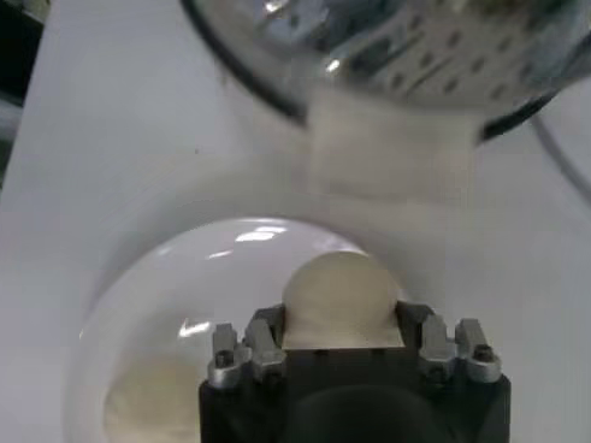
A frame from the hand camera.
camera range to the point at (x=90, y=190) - 38.1 centimetres
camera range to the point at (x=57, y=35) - 39.7 centimetres
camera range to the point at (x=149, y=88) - 39.4 centimetres
